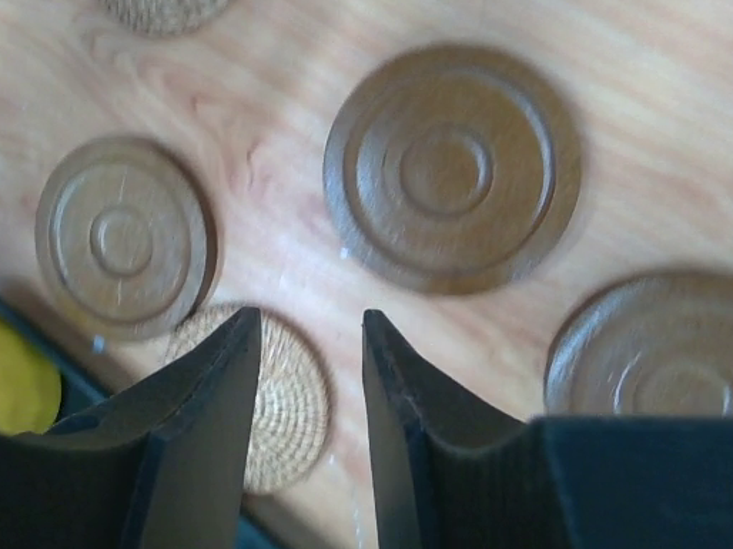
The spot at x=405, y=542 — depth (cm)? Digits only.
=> 6.7
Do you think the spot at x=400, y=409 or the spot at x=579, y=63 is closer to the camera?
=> spot at x=400, y=409
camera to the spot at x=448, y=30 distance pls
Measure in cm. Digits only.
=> 24.1
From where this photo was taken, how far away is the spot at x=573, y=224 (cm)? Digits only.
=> 24.1
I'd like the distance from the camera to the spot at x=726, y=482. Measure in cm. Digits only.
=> 3.3
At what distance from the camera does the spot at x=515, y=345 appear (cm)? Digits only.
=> 25.5
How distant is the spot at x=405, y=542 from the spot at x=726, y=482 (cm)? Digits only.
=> 4.3
